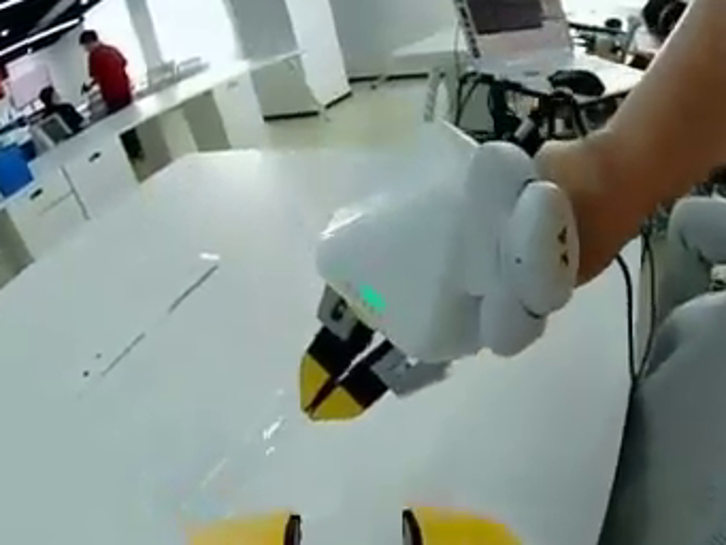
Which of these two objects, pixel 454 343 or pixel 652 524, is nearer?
pixel 454 343

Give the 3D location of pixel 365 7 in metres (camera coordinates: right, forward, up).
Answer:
(0.048, 4.410, 2.957)

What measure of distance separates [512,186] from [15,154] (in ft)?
8.505

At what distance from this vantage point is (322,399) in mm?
252

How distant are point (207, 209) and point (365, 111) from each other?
3.379m

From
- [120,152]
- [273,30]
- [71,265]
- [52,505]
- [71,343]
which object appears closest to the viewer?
[52,505]

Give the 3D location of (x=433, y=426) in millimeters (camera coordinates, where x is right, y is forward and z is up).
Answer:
(61, 368, -131)

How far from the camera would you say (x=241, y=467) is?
1.195 feet

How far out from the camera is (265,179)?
916mm

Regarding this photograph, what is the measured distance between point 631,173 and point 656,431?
23.0 centimetres

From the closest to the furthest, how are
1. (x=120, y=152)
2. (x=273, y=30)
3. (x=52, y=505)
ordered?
(x=52, y=505), (x=120, y=152), (x=273, y=30)

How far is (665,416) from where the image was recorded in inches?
11.44

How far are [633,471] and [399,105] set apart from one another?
402.8cm

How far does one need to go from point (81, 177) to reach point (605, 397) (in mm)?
2533

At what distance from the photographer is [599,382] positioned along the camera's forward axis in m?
0.366

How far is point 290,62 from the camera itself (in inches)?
152.24

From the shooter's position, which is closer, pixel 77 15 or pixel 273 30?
pixel 273 30

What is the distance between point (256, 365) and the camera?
18.52 inches

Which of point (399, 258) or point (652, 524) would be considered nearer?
point (399, 258)

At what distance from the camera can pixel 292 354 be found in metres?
0.475

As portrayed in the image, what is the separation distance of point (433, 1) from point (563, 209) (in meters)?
4.897

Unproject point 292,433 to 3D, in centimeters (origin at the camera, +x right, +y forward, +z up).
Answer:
(-6.3, 38.8, -14.5)

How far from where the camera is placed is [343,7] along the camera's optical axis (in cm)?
450.6
